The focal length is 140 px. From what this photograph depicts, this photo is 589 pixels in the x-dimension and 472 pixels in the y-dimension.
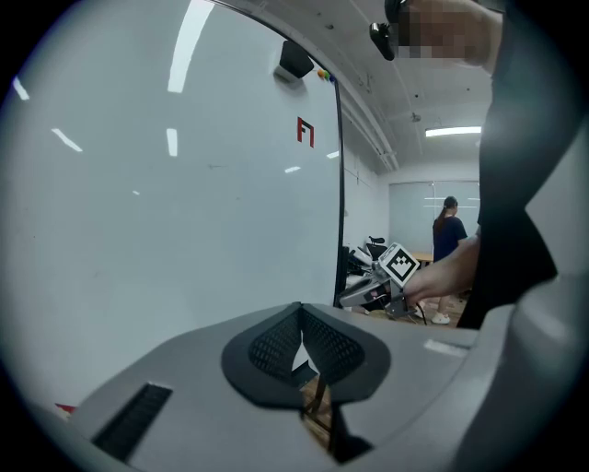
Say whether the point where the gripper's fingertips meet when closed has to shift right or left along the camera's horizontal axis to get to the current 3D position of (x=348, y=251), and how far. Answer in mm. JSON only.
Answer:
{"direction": "right", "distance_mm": 136}

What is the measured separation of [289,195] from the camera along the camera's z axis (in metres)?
0.229

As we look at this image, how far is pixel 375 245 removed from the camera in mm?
2457

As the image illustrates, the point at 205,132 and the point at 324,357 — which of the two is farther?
the point at 205,132

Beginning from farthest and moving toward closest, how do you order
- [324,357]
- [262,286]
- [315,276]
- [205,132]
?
[315,276] → [262,286] → [205,132] → [324,357]

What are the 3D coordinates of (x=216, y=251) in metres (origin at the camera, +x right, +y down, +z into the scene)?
(-0.097, 0.019, 0.157)

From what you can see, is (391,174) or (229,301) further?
(391,174)

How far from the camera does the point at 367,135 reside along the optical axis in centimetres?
178.8

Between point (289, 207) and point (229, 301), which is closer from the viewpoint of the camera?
point (229, 301)

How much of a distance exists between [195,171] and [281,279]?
20.1 cm

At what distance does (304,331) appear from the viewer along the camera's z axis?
9.5 cm

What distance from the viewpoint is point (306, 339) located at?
9.2cm

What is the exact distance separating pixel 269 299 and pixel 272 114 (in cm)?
30.9

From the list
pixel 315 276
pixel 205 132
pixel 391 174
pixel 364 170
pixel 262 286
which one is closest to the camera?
pixel 205 132

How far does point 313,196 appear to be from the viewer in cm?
27.2

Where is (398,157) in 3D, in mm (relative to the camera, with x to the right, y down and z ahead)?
(2545, -1955, 2738)

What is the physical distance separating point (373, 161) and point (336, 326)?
3.916 metres

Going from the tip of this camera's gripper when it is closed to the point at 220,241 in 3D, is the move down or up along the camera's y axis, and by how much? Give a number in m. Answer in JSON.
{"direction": "up", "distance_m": 0.045}

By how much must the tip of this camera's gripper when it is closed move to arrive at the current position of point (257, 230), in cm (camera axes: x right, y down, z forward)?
(-6.3, -6.1, 8.4)

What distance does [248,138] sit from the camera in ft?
0.552

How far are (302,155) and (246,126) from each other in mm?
115

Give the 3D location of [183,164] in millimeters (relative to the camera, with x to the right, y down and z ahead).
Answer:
(-125, -79, 120)

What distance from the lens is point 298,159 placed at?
23.6cm

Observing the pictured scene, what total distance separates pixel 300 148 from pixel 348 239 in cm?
214.7

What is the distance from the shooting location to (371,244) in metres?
2.547

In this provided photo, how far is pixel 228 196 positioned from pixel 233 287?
0.393 feet

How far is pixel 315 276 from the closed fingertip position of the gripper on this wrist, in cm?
19.2
